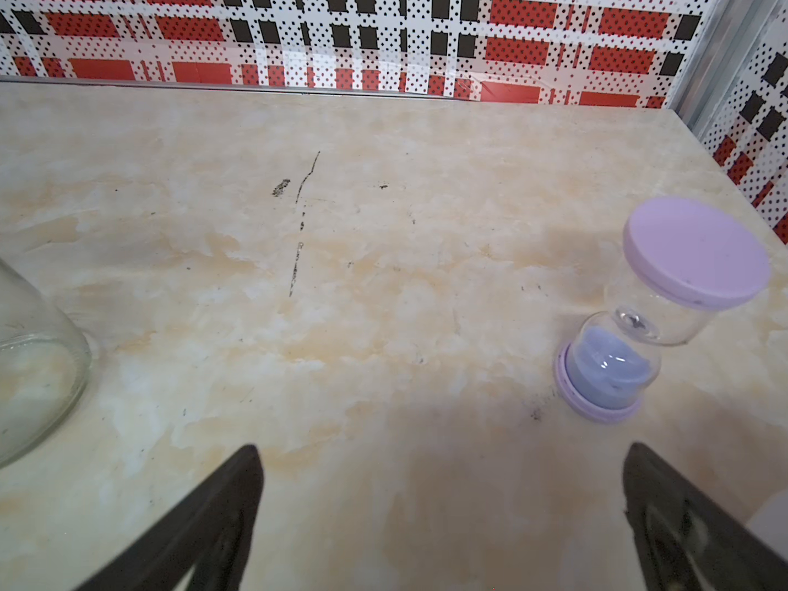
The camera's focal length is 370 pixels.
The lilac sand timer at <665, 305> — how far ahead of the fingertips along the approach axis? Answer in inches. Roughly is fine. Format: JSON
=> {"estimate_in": 2}
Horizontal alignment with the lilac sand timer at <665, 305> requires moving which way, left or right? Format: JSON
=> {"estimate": "right"}
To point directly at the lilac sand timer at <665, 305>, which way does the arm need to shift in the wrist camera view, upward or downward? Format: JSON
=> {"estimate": "up"}
